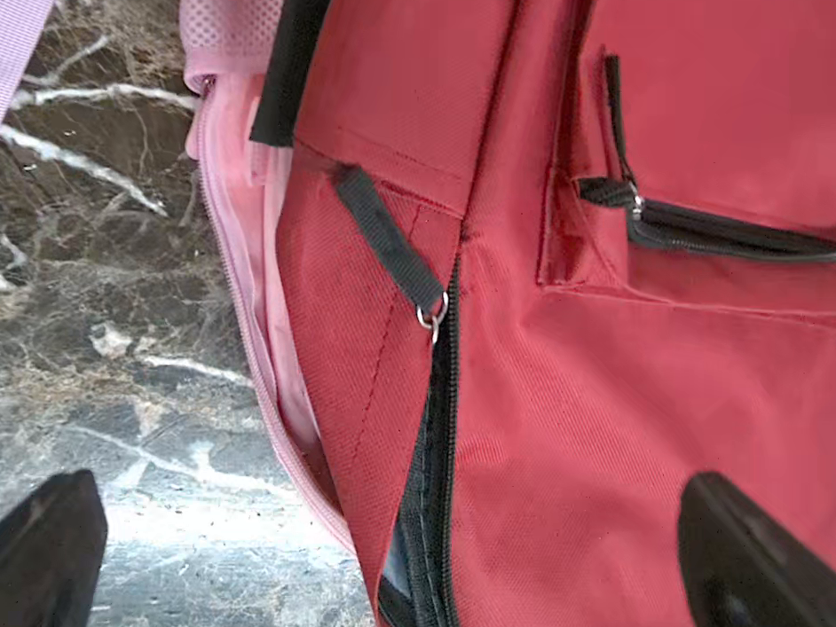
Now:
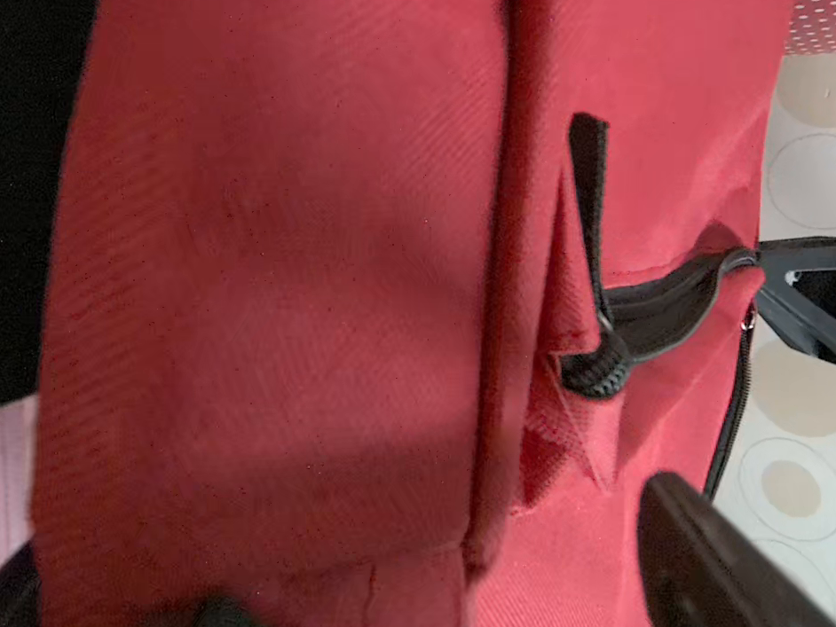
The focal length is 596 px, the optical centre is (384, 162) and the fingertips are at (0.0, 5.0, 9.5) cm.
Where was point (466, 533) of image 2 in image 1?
[464, 213]
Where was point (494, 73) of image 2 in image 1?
[499, 13]
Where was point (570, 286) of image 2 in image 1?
[583, 140]
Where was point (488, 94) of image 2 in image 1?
[494, 21]
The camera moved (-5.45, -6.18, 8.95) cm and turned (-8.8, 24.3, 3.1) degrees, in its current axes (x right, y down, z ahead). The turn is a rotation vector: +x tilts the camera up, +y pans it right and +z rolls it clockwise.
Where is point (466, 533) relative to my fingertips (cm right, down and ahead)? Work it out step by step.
In image 1: (464, 213)
Lens distortion: small
Corrected for the turn = (464, 213) rotated by (8.8, -24.3, -3.1) degrees = (206, 123)
Parallax in y = 123 − 533 = -410 px
Pixels from centre = 123 − 162 = -39 px
Depth = (focal length × move down − pixels from centre × move ahead) / parallax = (596 × (-6.18) − (-39) × 8.95) / (-410) = (-3683.28 − (-349.05)) / (-410) = -3334.23 / (-410) = 8.1 cm
Right of the camera ≈ 1.1 cm
Down from the camera ≈ 4.7 cm
From the fingertips = (right, down, depth) − fingertips = (1.1, 4.7, 8.1) − (0.0, 5.0, 9.5) = (1.1, -0.3, -1.4) cm
Between the fingers? yes
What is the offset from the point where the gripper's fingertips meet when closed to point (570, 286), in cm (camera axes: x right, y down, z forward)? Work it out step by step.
In image 1: (583, 140)
Lens distortion: small
Corrected for the turn = (583, 140) rotated by (8.8, -24.3, -3.1) degrees = (320, 45)
Parallax in x = 320 − 570 = -250 px
Pixels from centre = 320 − 384 = -64 px
Depth = (focal length × move right − pixels from centre × move ahead) / parallax = (596 × (-5.45) − (-64) × 8.95) / (-250) = (-3248.2 − (-572.8)) / (-250) = -2675.4 / (-250) = 10.7 cm
Right of the camera = (x − centre x) × depth / focal length = (570 − 384) × 10.7 / 596 = 3.3 cm
Down from the camera = (y − centre y) × depth / focal length = (286 − 162) × 10.7 / 596 = 2.2 cm
From the fingertips = (right, down, depth) − fingertips = (3.3, 2.2, 10.7) − (0.0, 5.0, 9.5) = (3.3, -2.8, 1.2) cm
Between the fingers? no
